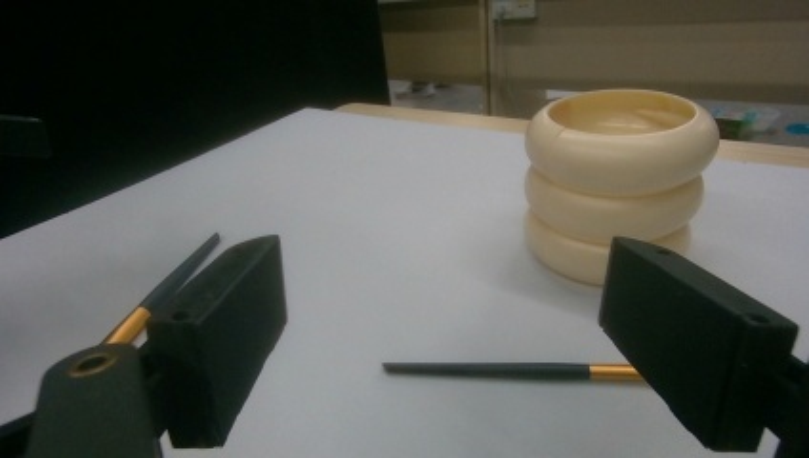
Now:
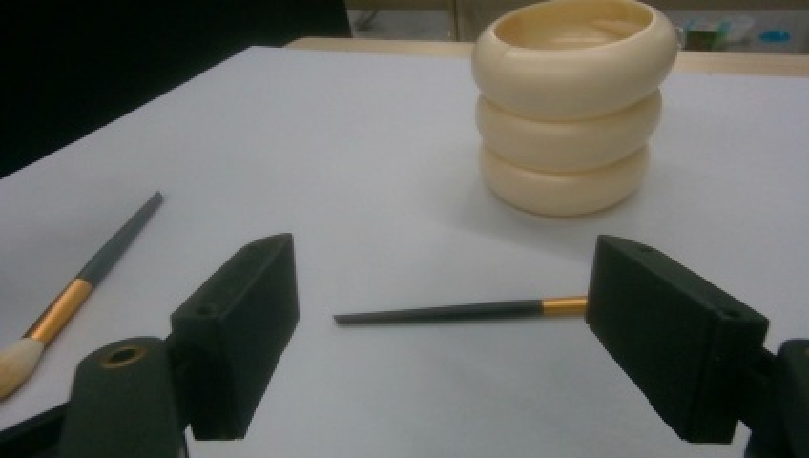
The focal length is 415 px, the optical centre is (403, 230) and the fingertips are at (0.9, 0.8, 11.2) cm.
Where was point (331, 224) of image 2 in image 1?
[378, 276]
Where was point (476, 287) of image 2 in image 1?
[521, 347]
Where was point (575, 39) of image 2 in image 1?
[621, 124]
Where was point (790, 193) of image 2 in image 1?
out of view
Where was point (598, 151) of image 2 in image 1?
[642, 227]
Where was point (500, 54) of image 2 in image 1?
[556, 134]
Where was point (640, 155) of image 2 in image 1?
[681, 234]
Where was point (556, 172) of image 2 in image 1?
[600, 243]
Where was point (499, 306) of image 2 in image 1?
[545, 367]
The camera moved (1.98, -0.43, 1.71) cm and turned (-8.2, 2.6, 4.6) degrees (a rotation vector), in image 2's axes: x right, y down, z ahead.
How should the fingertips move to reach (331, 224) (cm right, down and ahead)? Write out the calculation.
Same point in image 1: (378, 276)
Lens distortion: small
Corrected for the turn = (378, 276) rotated by (8.2, -2.6, -4.6) degrees = (361, 219)
Parallax in x = 361 − 331 = 30 px
Pixels from centre = 361 − 403 = -42 px
Depth = (focal length × move right − pixels from centre × move ahead) / parallax = (415 × 1.98 − (-42) × 1.71) / 30 = (821.7 − (-71.82)) / 30 = 893.52 / 30 = 29.8 cm
Right of the camera = (x − centre x) × depth / focal length = (331 − 403) × 29.8 / 415 = -5.2 cm
Down from the camera = (y − centre y) × depth / focal length = (224 − 230) × 29.8 / 415 = -0.4 cm
Offset = (right, down, depth) − fingertips = (-5.2, -0.4, 29.8) − (0.9, 0.8, 11.2) = (-6.1, -1.2, 18.6) cm
Would the fingertips close on that exact spot? no
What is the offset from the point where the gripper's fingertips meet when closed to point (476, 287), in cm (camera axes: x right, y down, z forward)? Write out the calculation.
Same point in image 1: (521, 347)
Lens distortion: small
Corrected for the turn = (521, 347) rotated by (8.2, -2.6, -4.6) degrees = (504, 275)
Parallax in x = 504 − 476 = 28 px
Pixels from centre = 504 − 403 = 101 px
Depth = (focal length × move right − pixels from centre × move ahead) / parallax = (415 × 1.98 − 101 × 1.71) / 28 = (821.7 − 172.71) / 28 = 648.99 / 28 = 23.2 cm
Right of the camera = (x − centre x) × depth / focal length = (476 − 403) × 23.2 / 415 = 4.1 cm
Down from the camera = (y − centre y) × depth / focal length = (287 − 230) × 23.2 / 415 = 3.2 cm
Offset = (right, down, depth) − fingertips = (4.1, 3.2, 23.2) − (0.9, 0.8, 11.2) = (3.2, 2.4, 12.0) cm
Would the fingertips close on that exact spot? no
